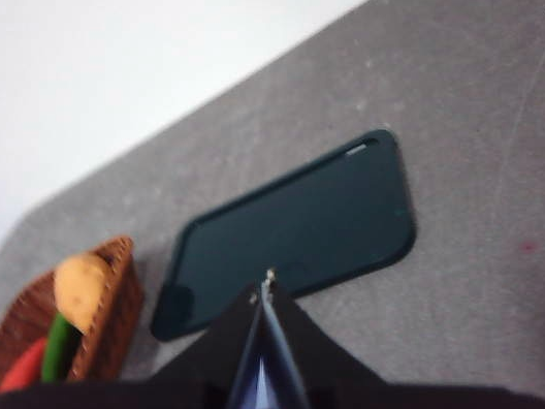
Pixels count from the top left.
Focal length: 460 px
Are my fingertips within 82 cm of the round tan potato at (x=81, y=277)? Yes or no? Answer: Yes.
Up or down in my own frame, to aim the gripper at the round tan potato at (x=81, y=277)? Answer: Down.
